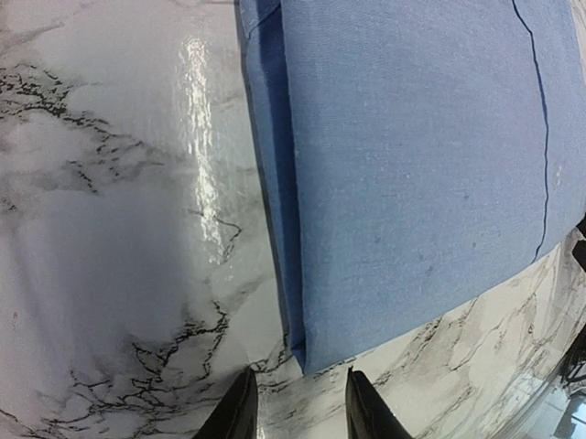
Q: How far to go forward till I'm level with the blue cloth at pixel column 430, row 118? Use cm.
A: Roughly 3.1 cm ahead of the tips.
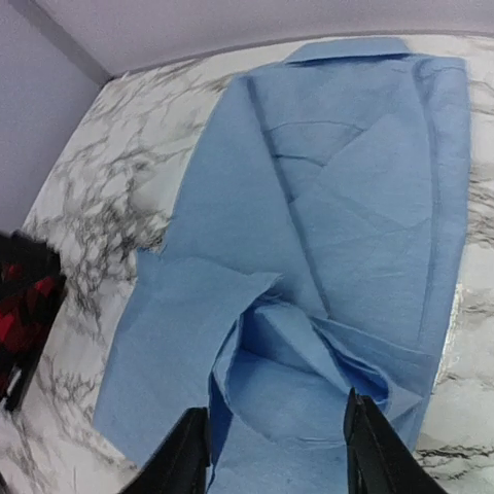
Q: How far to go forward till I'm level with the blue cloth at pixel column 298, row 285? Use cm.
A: Roughly 14.0 cm ahead of the tips.
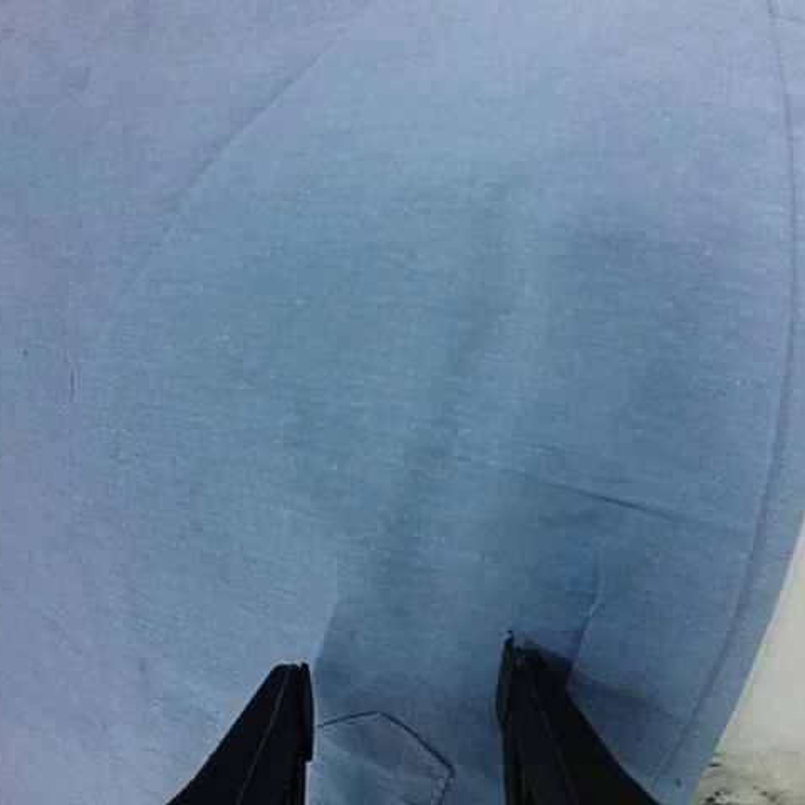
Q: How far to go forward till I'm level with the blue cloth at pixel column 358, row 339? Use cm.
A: Roughly 4.2 cm ahead of the tips.
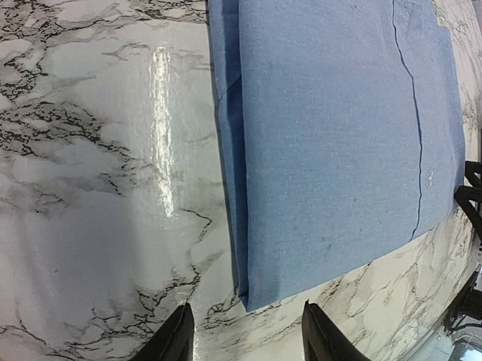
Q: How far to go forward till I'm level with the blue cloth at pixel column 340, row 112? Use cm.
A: Roughly 5.7 cm ahead of the tips.
